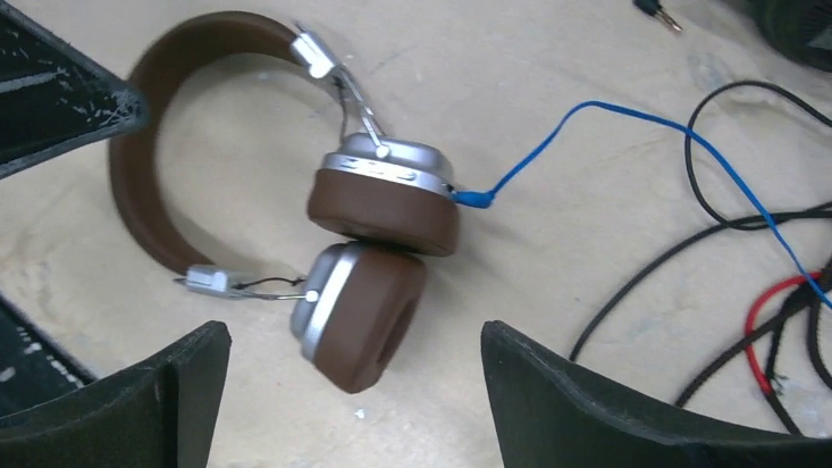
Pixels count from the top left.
(1) If the arm reached for the image centre instead of the brown headband, which way would it need to shift to reach the brown headband, left or right?
Solution: left
(2) As a diptych made by cutting this image in two, which panel shows the brown headband, right or left?
Solution: left
